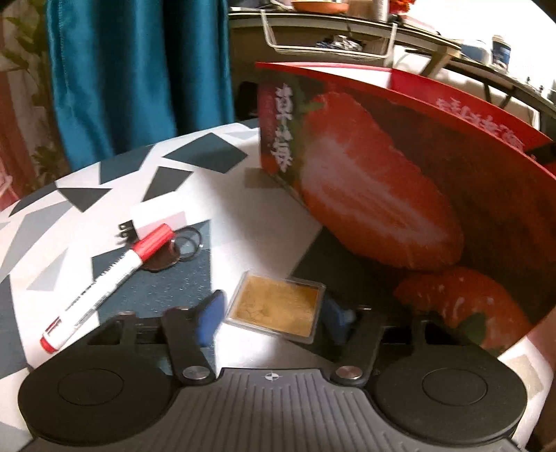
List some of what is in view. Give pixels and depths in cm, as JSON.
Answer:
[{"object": "white charger plug", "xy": [158, 217], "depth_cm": 20.1}, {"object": "red-capped white marker", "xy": [108, 278], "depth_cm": 15.8}, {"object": "red strawberry box", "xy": [400, 195], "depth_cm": 13.1}, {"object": "brown tag", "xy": [160, 260], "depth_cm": 18.9}]

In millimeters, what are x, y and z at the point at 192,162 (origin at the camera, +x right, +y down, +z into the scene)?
(-106, -95, 323)

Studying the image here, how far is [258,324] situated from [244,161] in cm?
22.4

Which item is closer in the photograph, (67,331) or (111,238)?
(67,331)

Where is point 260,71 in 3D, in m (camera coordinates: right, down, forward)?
(-0.012, -0.162, 0.221)

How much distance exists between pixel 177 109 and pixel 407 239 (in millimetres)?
463

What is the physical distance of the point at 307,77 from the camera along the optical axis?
16.4 centimetres

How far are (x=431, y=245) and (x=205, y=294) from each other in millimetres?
143

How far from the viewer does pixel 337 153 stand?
0.169 metres

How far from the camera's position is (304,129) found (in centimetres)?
19.4

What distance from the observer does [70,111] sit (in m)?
0.281

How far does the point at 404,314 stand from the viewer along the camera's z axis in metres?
0.153

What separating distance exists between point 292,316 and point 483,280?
114 millimetres

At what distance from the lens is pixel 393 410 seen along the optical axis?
0.141 ft

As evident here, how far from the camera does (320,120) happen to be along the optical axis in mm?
171

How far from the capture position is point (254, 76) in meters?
1.001

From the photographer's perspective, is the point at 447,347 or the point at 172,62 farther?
the point at 172,62

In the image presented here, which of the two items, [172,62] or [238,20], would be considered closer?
[172,62]
